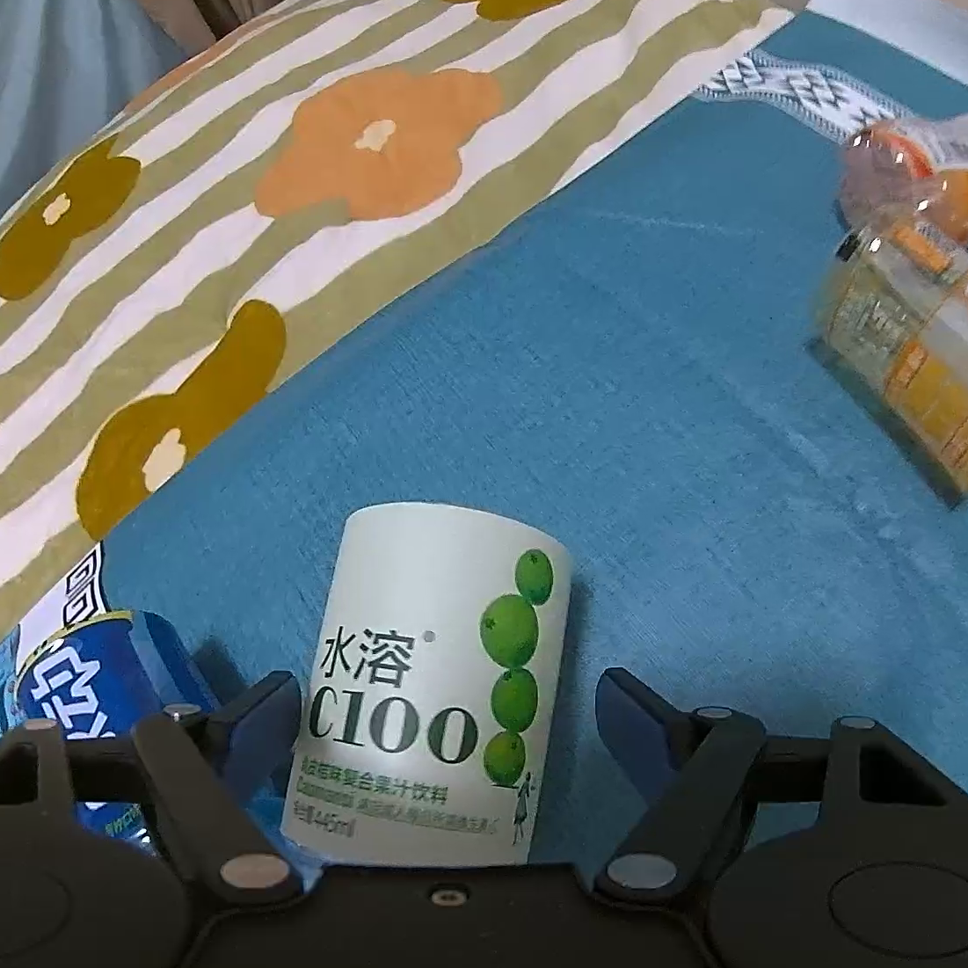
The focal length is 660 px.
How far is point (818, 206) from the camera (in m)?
0.223
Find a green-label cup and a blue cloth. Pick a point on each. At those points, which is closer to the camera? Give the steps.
Green-label cup: pixel (431, 687), depth ≈ 13.4 cm
Blue cloth: pixel (639, 452), depth ≈ 20.7 cm
Comparison: 13.4 < 20.7
Answer: green-label cup
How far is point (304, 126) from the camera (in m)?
0.629
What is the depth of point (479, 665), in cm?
13.7
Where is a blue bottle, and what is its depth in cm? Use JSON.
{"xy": [84, 695], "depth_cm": 15.8}
